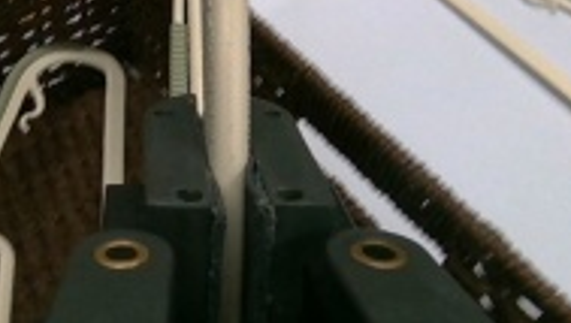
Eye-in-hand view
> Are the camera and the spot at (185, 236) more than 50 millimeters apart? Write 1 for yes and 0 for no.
1
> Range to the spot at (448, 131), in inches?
16 inches.
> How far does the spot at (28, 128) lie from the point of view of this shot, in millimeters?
355 millimeters.
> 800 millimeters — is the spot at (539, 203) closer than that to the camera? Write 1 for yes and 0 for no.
1
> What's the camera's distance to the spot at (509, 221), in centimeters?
38 centimeters.
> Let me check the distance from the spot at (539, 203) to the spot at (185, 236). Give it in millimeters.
342 millimeters.
